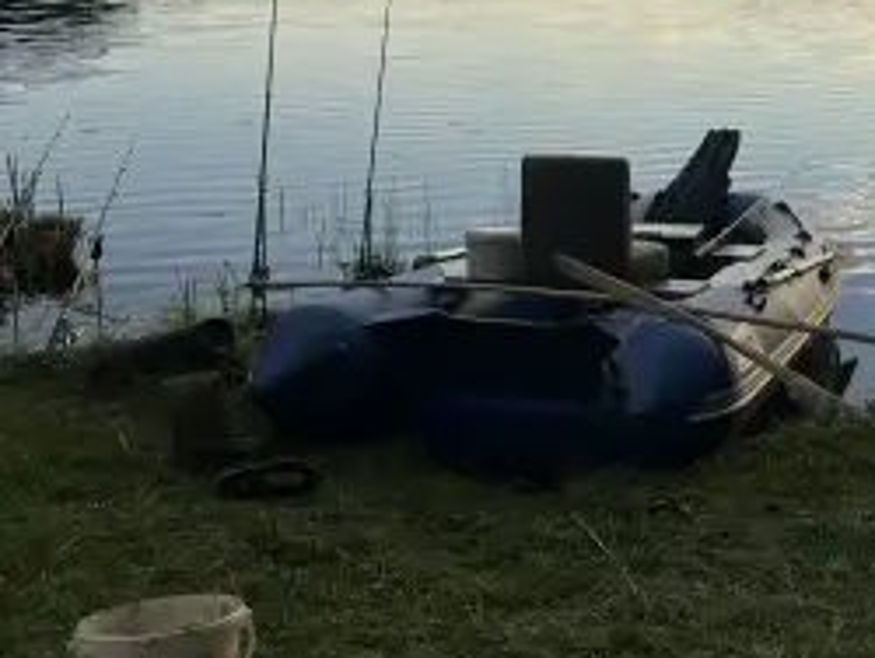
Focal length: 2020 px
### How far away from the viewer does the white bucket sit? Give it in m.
3.40 meters.

